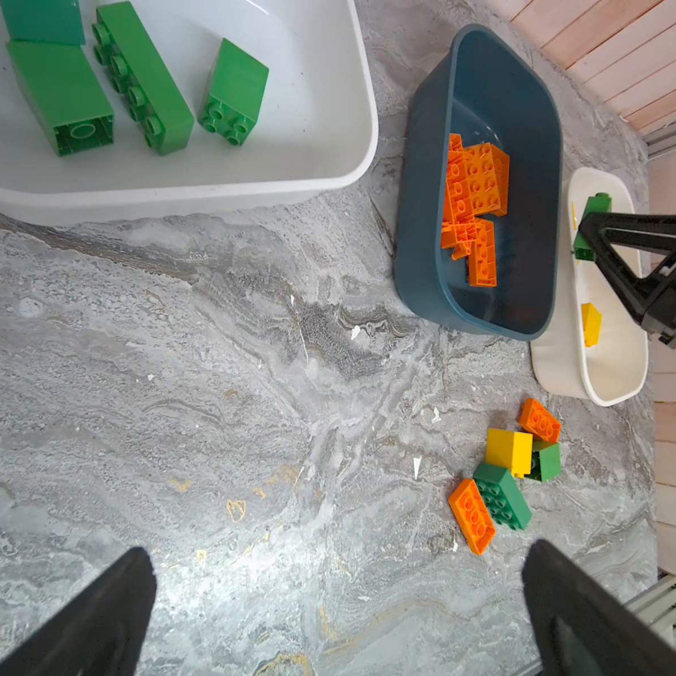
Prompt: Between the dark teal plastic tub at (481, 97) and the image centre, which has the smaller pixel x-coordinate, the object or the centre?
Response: The centre.

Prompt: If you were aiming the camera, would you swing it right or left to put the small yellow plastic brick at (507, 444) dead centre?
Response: Right.

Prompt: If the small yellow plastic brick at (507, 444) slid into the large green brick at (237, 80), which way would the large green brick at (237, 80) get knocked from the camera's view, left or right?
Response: Left.

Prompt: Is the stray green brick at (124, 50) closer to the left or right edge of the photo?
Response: Left.

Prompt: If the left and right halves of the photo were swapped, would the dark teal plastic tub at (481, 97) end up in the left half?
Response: Yes.

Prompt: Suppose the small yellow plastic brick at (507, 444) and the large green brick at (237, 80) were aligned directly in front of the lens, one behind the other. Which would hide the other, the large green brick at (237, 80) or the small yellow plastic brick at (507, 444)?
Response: The large green brick.

